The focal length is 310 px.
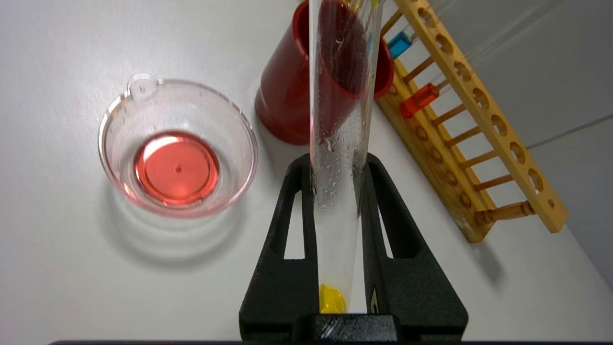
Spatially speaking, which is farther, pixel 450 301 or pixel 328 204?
pixel 328 204

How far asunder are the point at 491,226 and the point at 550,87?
21.5 centimetres

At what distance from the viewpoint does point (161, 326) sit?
18.1cm

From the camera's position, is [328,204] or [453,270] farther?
[453,270]

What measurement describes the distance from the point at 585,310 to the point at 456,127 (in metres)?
0.296

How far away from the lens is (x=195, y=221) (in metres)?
0.212

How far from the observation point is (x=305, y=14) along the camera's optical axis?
211 mm

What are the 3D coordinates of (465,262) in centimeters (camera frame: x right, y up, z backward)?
(16.6, -9.2, -32.8)

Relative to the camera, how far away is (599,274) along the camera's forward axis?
45.9 centimetres

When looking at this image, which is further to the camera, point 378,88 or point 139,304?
point 378,88

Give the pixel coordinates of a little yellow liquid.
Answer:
(330, 299)

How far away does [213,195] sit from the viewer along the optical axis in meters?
0.224

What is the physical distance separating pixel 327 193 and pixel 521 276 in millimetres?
334

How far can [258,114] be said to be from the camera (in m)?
0.262

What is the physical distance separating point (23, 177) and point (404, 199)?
0.295 meters

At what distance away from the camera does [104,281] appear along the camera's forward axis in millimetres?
175

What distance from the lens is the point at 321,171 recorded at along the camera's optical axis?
0.528ft

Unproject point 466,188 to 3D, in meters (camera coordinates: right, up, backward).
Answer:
(0.176, -0.014, -0.348)
